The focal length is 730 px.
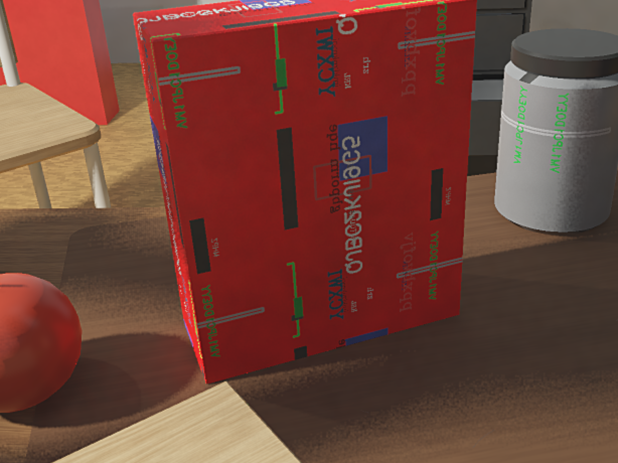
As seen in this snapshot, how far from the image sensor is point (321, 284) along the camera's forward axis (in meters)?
0.412

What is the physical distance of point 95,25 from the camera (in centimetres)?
256.5

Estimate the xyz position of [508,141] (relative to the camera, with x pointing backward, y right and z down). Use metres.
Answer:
(-0.530, 0.146, -0.066)

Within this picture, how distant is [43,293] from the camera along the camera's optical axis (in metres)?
0.392

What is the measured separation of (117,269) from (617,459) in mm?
350

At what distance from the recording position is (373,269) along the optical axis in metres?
0.420

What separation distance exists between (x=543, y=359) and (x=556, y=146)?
161 millimetres

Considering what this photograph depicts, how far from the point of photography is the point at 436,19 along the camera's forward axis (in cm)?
36.3

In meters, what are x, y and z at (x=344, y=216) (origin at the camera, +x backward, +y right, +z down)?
(-0.397, 0.019, -0.008)

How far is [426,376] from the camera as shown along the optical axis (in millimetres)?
412

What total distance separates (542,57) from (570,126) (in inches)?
1.98

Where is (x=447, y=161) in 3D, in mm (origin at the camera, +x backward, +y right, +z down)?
(-404, 77, -39)

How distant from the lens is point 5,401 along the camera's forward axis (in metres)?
0.378

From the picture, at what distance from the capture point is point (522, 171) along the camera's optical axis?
1.726 ft

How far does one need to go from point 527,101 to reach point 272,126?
22.5 centimetres

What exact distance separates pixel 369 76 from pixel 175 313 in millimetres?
210

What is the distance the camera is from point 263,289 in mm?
400
